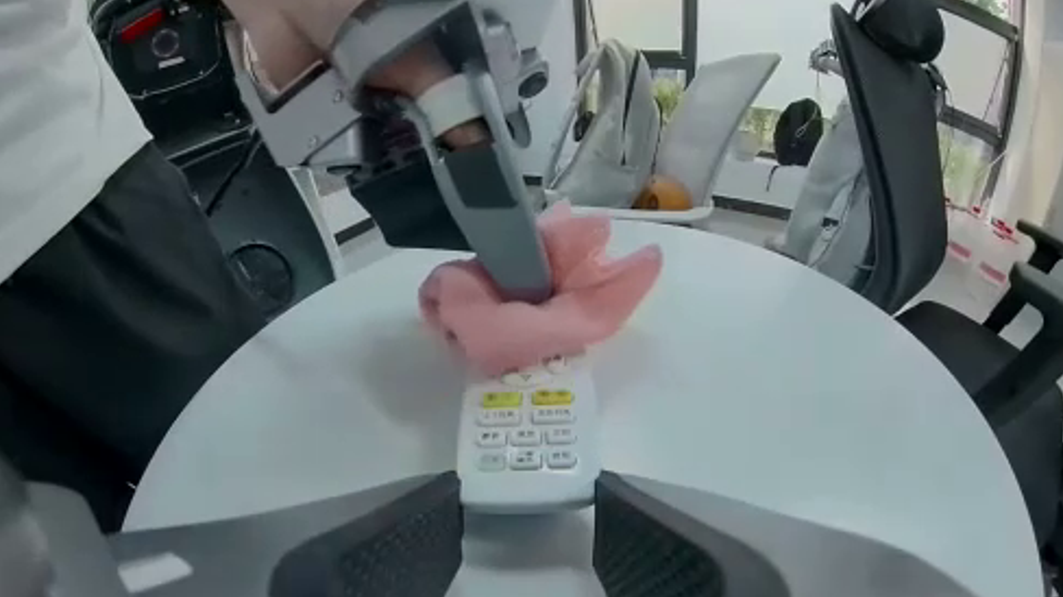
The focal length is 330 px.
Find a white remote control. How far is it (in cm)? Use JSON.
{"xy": [528, 445], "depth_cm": 11.2}
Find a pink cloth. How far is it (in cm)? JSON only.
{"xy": [499, 336], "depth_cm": 13.5}
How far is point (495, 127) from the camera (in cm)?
11.3
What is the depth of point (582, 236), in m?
0.148
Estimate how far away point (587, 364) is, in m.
0.132
